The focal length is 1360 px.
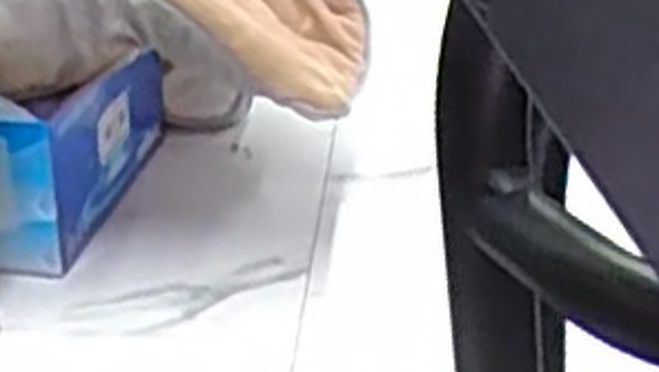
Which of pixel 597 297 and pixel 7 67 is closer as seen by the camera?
pixel 597 297

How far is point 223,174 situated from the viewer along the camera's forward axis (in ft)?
5.775

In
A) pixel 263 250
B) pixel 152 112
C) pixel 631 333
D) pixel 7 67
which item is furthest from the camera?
pixel 152 112

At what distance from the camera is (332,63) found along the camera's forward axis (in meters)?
1.629

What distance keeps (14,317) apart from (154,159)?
1.344 ft

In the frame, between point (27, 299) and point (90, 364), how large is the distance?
10.8 cm

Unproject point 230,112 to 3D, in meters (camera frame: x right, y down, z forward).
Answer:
(-0.128, -0.095, 1.752)

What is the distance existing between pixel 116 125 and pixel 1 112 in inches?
10.99

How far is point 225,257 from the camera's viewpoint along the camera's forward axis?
1589 millimetres

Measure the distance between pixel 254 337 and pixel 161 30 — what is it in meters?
0.334

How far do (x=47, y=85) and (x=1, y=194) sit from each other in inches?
5.43

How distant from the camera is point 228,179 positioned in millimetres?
1758

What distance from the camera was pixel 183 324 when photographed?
1421 millimetres

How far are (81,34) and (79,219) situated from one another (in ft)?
0.864

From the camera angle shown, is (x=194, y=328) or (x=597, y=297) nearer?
(x=597, y=297)

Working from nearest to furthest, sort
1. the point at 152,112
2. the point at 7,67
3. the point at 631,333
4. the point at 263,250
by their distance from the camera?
the point at 631,333
the point at 7,67
the point at 263,250
the point at 152,112

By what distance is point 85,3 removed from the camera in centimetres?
138.5

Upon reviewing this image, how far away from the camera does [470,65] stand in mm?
295

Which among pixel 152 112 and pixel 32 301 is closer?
pixel 32 301

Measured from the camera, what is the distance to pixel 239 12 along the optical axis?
58.88 inches

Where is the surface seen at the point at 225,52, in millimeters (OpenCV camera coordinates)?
(-110, -142, 1444)

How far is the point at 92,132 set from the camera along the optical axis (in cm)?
164.0

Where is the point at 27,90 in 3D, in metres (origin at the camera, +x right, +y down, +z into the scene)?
(-0.314, -0.100, 1.399)
